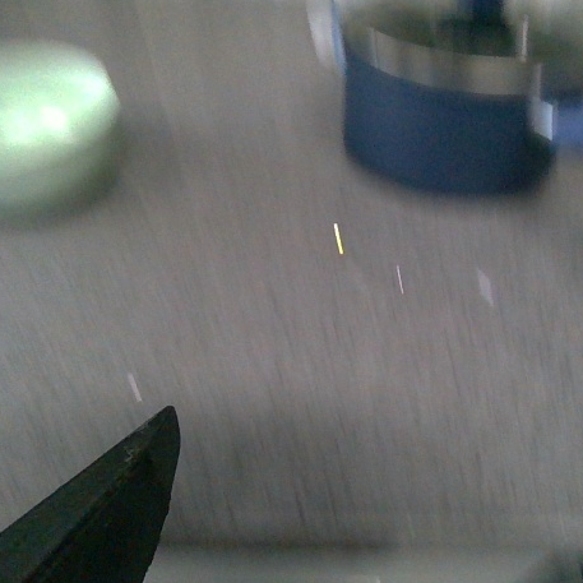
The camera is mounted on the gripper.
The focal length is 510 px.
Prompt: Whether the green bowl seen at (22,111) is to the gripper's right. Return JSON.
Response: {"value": false}

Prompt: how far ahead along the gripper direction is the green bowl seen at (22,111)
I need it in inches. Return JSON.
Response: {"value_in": 11.9}

